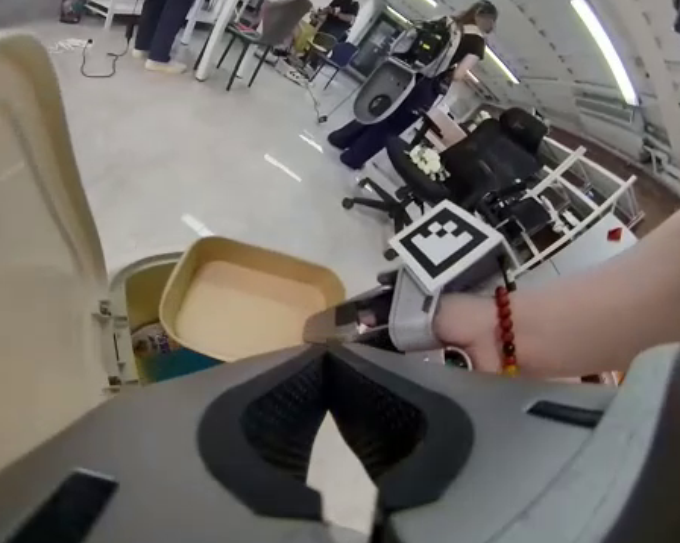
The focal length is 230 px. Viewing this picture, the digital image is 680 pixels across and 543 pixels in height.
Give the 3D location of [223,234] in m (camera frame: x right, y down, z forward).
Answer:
(-0.384, -0.115, 0.691)

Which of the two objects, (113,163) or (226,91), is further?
(226,91)

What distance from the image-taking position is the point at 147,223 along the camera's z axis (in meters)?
0.532

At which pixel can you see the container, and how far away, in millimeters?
(249, 307), 223 millimeters

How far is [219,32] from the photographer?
77.5 centimetres

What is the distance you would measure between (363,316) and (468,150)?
1450 mm

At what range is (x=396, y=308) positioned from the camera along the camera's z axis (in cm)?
15.5

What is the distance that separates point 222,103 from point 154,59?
528 mm

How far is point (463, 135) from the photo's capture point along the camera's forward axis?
155.5 centimetres

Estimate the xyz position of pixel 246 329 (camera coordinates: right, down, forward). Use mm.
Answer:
(-89, 59, 212)

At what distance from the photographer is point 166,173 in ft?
2.061

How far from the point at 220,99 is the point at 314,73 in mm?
2174

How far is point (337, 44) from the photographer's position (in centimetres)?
217.2

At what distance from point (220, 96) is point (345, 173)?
97.8cm

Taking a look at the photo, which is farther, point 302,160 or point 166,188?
point 302,160

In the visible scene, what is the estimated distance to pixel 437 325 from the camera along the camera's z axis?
0.529 feet

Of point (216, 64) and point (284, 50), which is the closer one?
point (216, 64)

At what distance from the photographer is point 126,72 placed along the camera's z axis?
629mm
